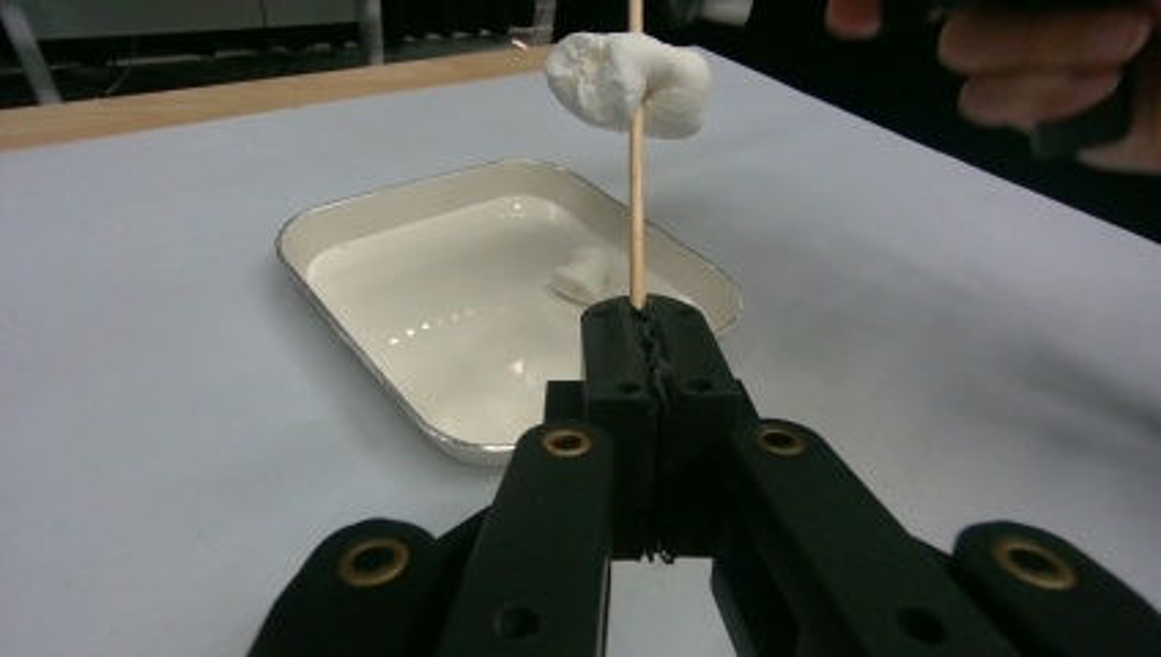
the marshmallow near [581, 280] real width: 28 millimeters.
